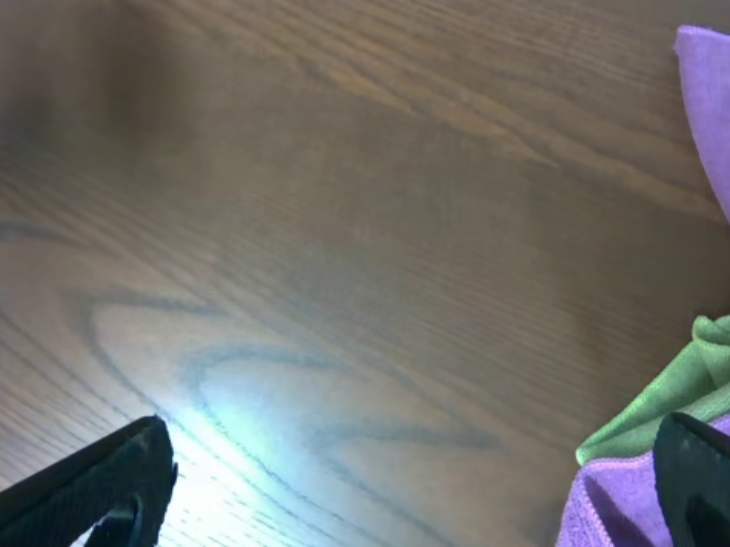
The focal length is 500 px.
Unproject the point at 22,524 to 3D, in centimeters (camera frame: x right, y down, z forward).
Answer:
(-4.2, 3.1, 6.4)

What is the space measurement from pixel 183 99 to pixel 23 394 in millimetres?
234

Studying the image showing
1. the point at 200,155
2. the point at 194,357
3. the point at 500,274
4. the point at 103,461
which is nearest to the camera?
the point at 103,461

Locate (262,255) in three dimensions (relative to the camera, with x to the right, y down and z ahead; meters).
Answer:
(-0.069, -0.012, 0.346)

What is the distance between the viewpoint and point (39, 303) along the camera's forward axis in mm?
367

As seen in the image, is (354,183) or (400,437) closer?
(400,437)

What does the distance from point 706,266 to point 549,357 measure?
114 mm

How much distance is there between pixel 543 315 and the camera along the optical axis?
30.5cm

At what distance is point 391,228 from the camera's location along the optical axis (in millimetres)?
335

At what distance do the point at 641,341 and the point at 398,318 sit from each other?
0.492 feet

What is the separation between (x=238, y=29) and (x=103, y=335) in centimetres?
24.6

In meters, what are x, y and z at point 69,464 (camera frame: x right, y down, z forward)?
(-0.043, 0.028, 0.076)

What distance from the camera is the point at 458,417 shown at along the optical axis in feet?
0.986

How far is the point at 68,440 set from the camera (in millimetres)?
341

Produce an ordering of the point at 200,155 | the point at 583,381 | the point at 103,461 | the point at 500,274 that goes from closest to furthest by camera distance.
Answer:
the point at 103,461 < the point at 583,381 < the point at 500,274 < the point at 200,155

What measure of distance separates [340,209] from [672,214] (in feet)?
0.713

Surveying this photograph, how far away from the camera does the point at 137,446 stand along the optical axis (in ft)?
0.287

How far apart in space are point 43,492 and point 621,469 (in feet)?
0.837

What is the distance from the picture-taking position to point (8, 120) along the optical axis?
0.406 metres

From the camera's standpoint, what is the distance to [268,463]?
0.315 m

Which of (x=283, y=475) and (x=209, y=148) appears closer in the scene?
(x=283, y=475)

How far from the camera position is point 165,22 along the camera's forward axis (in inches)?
15.84
